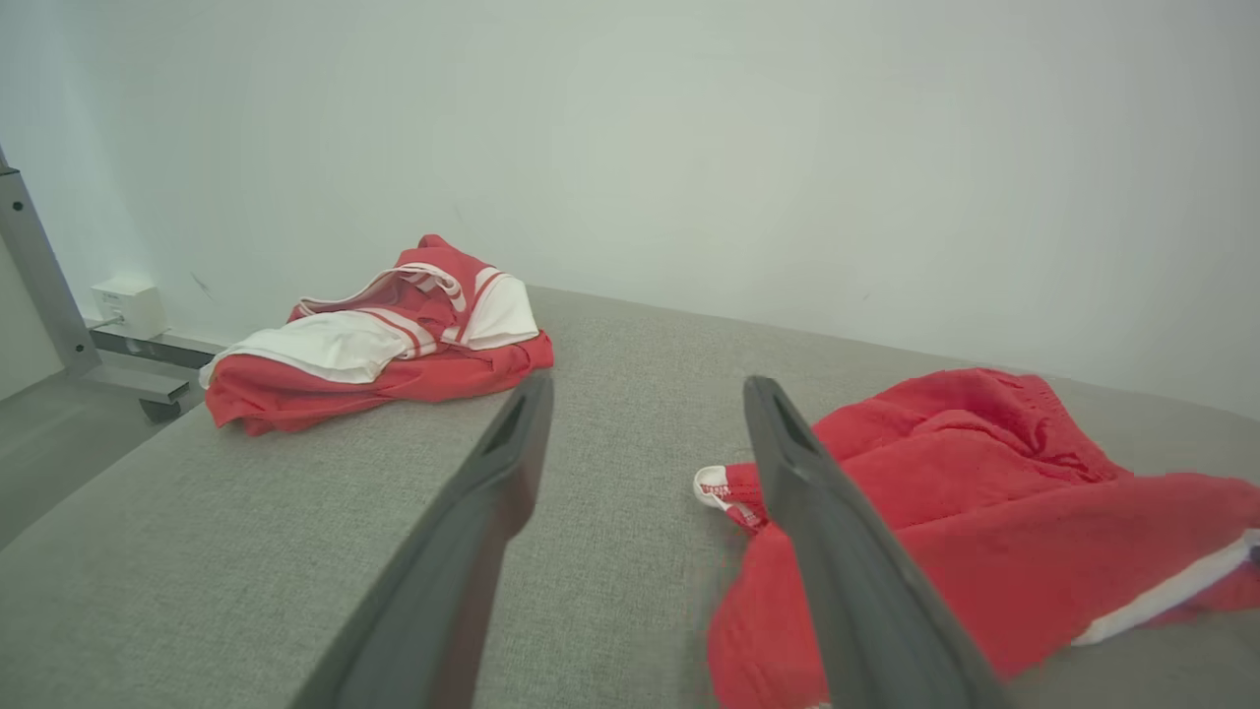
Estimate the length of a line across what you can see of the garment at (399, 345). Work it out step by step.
True span ≈ 20.6 cm
Edge pixels: (244, 423), (522, 284)
Apparent span = √((522 − 244)² + (423 − 284)²) = 311 px
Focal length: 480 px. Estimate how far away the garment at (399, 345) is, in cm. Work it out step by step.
Depth = focal length × true span ÷ apparent span = 480 × 20.6 ÷ 311 = 31.8 cm
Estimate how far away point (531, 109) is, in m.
0.610
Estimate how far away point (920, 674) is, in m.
0.052
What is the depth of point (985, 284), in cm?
64.1
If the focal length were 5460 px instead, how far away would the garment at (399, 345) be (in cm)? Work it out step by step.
Depth = focal length × true span ÷ apparent span = 5460 × 20.6 ÷ 311 = 361.7 cm
